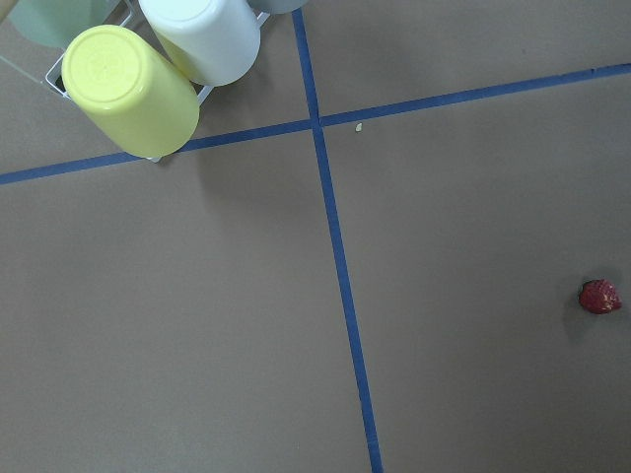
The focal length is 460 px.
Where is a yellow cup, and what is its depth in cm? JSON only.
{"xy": [130, 91], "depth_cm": 27.7}
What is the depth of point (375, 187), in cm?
42.7
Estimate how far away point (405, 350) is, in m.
0.419
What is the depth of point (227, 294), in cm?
42.4
